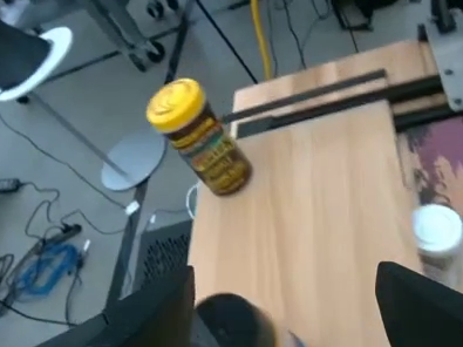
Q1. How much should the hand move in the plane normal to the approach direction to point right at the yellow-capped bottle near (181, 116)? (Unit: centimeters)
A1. 6.8 cm to the left / 2.7 cm up.

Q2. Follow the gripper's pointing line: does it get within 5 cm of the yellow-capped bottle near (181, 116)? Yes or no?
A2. No.

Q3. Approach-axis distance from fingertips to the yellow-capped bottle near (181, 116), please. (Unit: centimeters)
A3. About 20.2 cm.

